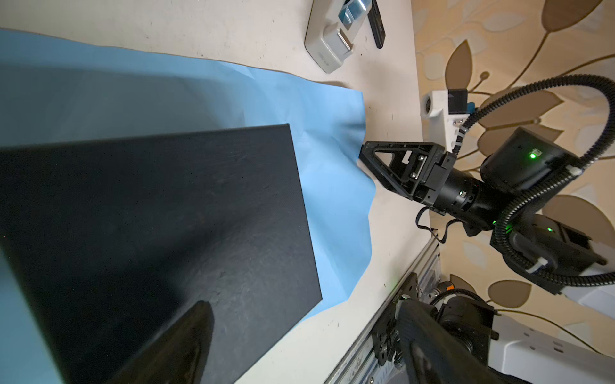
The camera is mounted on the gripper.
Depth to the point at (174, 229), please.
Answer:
0.099 m from the camera.
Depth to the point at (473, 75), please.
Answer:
0.516 m from the camera.
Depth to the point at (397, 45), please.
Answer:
0.454 m from the camera.
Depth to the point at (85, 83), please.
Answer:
0.131 m from the camera.
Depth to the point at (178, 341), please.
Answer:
0.071 m from the camera.
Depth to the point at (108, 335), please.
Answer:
0.082 m from the camera.
